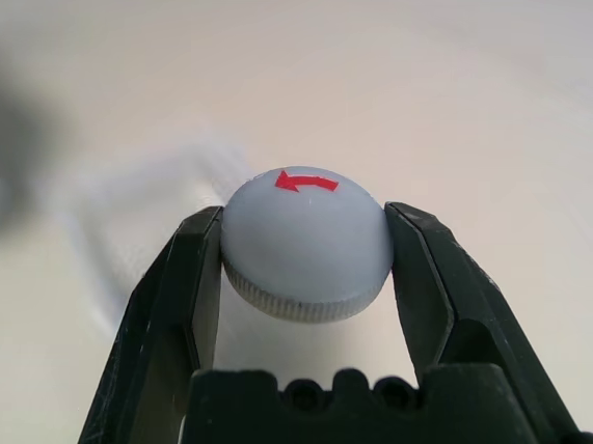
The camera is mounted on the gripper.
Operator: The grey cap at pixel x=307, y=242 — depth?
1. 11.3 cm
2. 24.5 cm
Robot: 1
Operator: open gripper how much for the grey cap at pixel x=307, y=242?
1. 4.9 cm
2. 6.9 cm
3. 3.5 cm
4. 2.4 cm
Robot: 1
